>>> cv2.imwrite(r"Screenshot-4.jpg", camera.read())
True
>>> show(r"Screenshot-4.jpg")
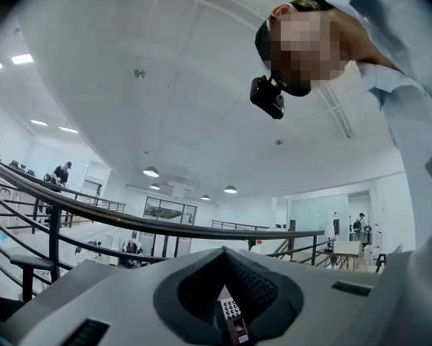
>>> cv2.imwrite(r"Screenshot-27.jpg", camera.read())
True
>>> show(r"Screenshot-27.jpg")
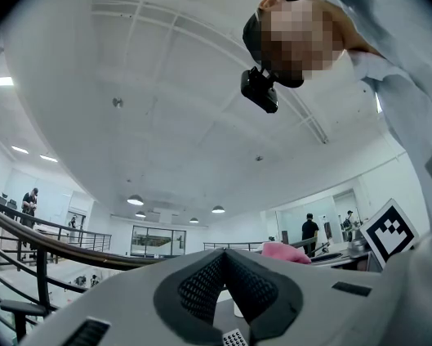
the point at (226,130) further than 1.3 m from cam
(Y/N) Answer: Y.
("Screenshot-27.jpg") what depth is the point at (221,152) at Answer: 3.63 m.
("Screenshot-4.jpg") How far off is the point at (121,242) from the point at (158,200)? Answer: 3.32 m.
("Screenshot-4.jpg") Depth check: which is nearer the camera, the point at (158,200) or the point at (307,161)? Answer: The point at (307,161).
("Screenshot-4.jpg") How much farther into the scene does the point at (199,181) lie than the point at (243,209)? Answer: 1.20 m.
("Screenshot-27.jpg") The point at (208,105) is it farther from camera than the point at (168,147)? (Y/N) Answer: N.
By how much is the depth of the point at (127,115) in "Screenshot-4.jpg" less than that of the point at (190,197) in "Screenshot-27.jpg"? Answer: 3.01 m.
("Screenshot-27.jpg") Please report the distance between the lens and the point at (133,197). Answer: 3.32 m.
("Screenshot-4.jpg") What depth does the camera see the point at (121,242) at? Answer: 5.43 m.
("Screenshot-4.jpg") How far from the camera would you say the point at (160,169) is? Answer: 6.22 m.
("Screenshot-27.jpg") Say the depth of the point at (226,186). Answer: 5.31 m.
